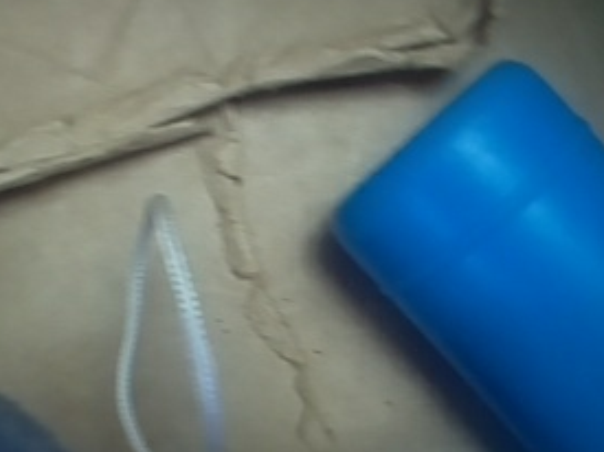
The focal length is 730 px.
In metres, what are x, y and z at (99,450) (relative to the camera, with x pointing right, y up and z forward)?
(-0.033, -0.038, 0.117)

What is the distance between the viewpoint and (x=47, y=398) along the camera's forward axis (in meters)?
0.116

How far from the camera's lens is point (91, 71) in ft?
0.402

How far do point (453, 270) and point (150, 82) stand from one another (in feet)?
0.192

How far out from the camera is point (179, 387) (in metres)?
0.121

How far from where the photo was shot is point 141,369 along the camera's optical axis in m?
0.120

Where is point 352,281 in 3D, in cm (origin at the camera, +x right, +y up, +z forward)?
(0.9, -0.9, 12.8)

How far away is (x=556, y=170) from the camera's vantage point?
0.103 m

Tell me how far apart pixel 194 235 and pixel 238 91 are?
0.082 feet

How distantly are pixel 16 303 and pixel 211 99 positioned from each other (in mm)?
48

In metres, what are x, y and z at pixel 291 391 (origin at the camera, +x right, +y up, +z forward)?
(-0.001, -0.028, 0.124)

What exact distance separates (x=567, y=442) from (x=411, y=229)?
0.035 metres

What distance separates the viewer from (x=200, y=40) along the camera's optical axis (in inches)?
4.99

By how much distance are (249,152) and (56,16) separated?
41mm

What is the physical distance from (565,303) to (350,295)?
3.7 cm

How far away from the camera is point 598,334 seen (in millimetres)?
99

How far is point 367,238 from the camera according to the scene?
0.106 m

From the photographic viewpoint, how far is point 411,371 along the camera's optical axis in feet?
0.421
